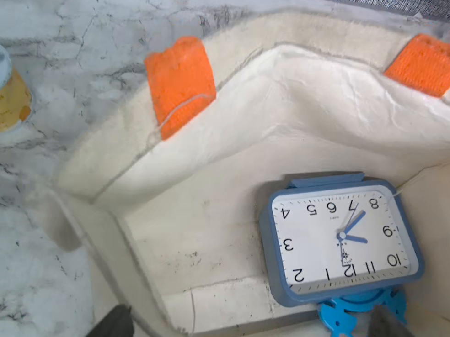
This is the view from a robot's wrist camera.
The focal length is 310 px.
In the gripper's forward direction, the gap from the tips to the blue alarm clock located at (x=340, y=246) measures 15.6 centimetres.
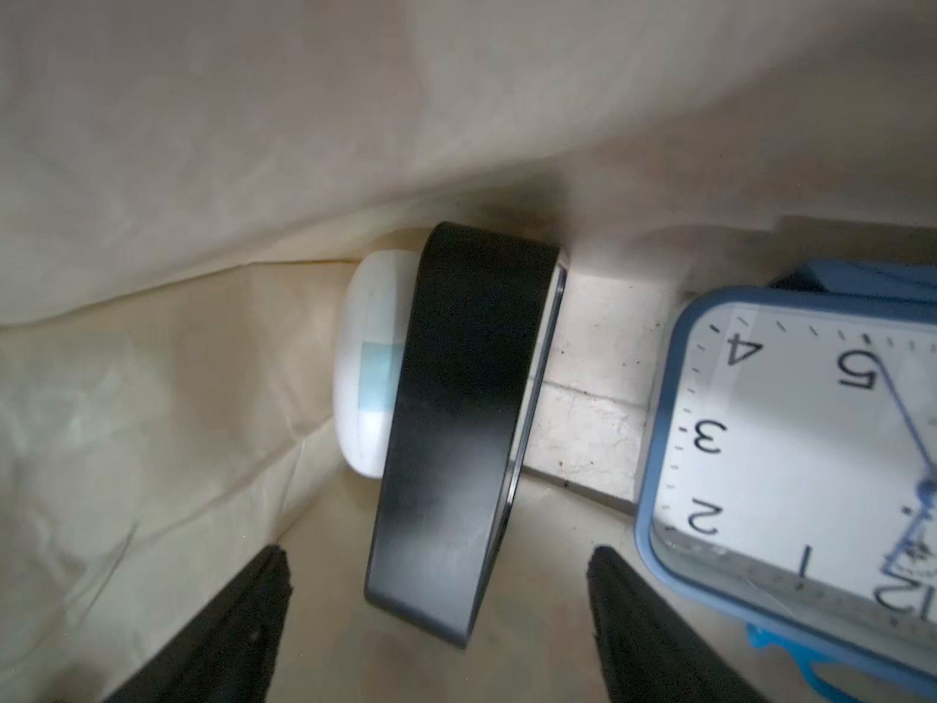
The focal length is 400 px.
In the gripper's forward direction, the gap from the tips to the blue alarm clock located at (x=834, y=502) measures 2.6 centimetres.
